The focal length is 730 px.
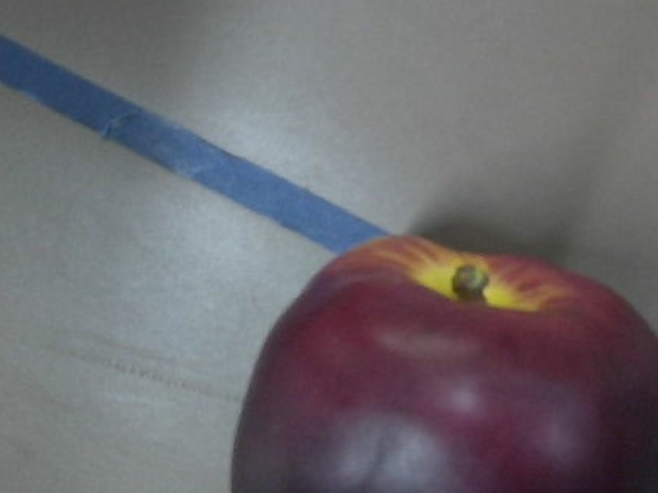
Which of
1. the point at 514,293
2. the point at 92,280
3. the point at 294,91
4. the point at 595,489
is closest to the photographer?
the point at 595,489

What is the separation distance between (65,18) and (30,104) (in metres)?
0.021

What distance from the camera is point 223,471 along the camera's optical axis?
0.181 meters

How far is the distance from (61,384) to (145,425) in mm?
23

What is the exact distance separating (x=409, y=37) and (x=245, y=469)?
90 millimetres

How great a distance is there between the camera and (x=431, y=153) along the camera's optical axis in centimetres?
15.4

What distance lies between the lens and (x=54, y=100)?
0.172 meters

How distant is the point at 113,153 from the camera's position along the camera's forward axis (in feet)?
0.561

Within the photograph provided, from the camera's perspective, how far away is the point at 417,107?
153 mm

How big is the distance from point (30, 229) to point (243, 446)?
0.086 metres

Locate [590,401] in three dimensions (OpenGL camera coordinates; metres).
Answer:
(0.038, -0.023, -0.105)

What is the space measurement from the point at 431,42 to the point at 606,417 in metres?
0.083

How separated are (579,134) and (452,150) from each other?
0.086ft

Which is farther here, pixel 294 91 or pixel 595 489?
pixel 294 91

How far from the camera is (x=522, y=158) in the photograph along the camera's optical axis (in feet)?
0.490

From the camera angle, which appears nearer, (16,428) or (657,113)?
(657,113)

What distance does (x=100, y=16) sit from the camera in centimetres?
16.5

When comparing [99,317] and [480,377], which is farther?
[99,317]

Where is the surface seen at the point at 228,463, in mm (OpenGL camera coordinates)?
(-24, -52, -181)

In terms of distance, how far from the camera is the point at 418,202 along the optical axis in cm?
15.6

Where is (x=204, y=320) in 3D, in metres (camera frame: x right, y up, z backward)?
(-0.029, -0.017, -0.174)

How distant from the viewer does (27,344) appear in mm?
187

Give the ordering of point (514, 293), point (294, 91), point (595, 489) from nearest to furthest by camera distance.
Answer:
point (595, 489) → point (514, 293) → point (294, 91)
